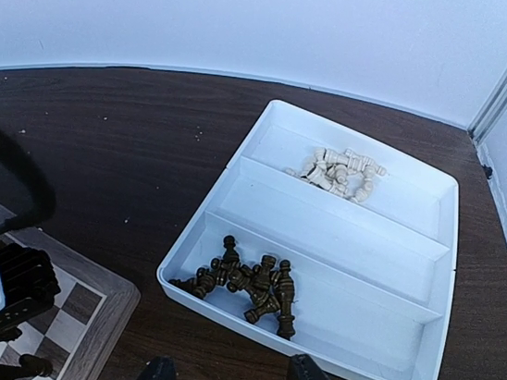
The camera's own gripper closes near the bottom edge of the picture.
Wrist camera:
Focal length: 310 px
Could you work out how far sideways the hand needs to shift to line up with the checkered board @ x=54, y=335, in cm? 15.4 left
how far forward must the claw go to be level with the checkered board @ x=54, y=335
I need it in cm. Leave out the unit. 10.3
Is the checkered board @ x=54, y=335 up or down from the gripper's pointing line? down
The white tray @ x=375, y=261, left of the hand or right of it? right
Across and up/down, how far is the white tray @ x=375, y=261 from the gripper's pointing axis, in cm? 15.7 right, 9.3 down
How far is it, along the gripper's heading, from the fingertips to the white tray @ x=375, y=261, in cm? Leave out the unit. 19.5
